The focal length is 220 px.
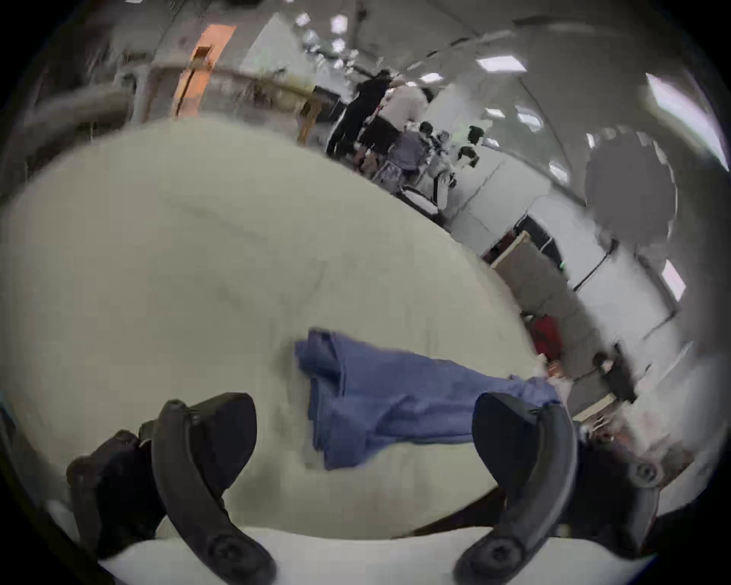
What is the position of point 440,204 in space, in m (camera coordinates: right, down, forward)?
(0.977, -1.165, 2.575)

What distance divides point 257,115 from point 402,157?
3586 mm

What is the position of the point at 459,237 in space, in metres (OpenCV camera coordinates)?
(1.516, -0.904, 3.221)

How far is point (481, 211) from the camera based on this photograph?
2928 mm

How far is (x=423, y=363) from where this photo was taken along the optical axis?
296mm

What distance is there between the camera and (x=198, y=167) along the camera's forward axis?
317mm

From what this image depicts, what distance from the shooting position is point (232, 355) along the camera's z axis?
0.168 metres

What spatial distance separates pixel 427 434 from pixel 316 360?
0.550 feet

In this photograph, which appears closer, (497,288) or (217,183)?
(217,183)

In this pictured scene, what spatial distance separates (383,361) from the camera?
0.854 feet

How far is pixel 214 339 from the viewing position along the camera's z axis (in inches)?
6.52

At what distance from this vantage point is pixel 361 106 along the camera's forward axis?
2039 millimetres

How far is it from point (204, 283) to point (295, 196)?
323mm

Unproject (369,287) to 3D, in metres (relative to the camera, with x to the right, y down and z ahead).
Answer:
(0.007, -0.009, 0.359)

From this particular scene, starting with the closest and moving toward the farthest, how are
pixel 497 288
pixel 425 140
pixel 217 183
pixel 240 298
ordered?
pixel 240 298, pixel 217 183, pixel 497 288, pixel 425 140

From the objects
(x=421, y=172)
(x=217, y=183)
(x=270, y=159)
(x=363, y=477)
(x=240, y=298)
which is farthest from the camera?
(x=421, y=172)

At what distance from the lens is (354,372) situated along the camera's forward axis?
0.748ft

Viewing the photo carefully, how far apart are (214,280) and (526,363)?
3.024 ft

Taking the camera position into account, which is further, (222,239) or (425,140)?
(425,140)

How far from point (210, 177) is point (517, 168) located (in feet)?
12.291

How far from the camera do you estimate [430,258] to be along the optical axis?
0.648 meters

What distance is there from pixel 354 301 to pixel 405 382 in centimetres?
13.4

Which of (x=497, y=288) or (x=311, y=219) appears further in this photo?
(x=497, y=288)
